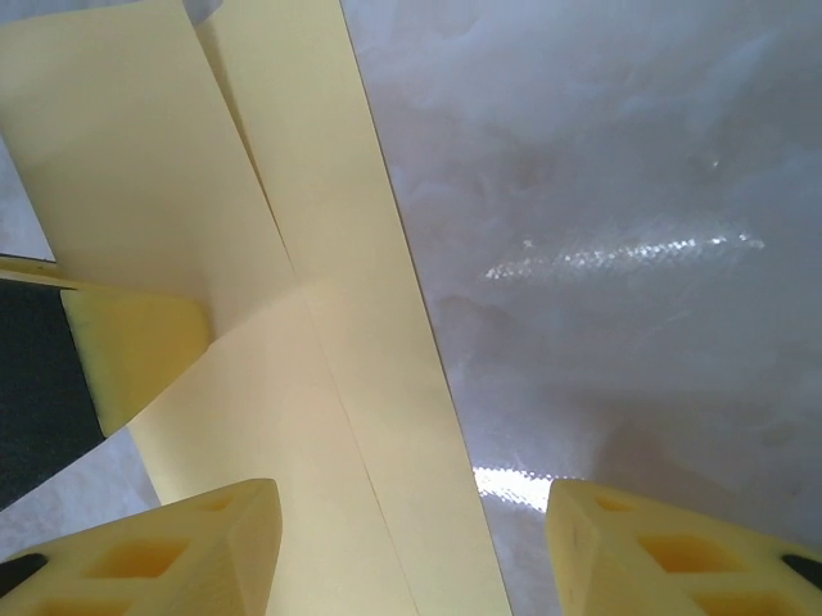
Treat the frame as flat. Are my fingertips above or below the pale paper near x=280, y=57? below
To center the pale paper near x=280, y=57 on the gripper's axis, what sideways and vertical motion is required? left: 3.5 centimeters, up: 7.6 centimeters
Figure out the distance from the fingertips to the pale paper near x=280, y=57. 11.7 centimeters
